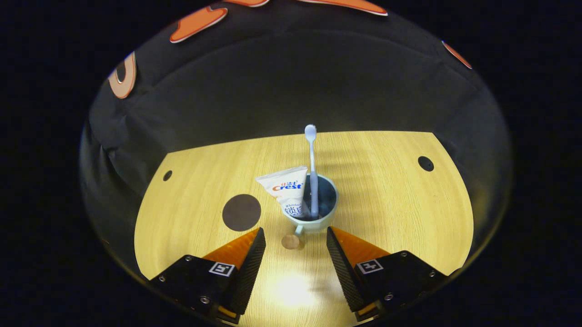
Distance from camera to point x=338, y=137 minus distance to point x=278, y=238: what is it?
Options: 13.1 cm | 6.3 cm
13.1 cm
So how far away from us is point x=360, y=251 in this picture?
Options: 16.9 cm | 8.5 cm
8.5 cm
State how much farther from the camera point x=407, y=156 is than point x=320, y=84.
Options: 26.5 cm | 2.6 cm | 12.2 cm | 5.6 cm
5.6 cm
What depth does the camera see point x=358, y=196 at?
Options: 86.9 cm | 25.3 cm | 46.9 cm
25.3 cm
